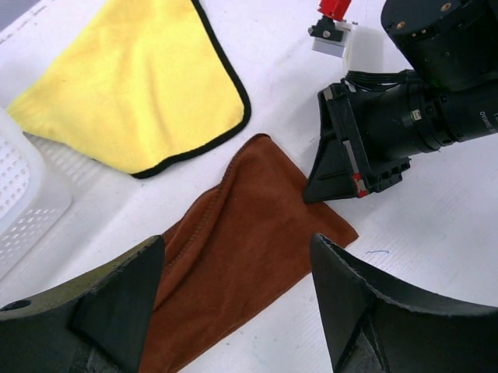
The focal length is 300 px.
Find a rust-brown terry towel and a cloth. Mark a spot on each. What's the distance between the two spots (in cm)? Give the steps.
Rust-brown terry towel: at (237, 252), depth ~ 32.3 cm
Cloth: at (144, 93), depth ~ 38.2 cm
Gap across the image ~ 22.5 cm
Depth gap = 38.2 - 32.3 = 5.9 cm
Distance = sqrt(gap across the image**2 + depth gap**2) = sqrt(22.5**2 + 5.9**2) = 23.3 cm
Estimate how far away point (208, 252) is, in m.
0.323
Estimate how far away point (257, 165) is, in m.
0.332
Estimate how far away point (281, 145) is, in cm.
35.9
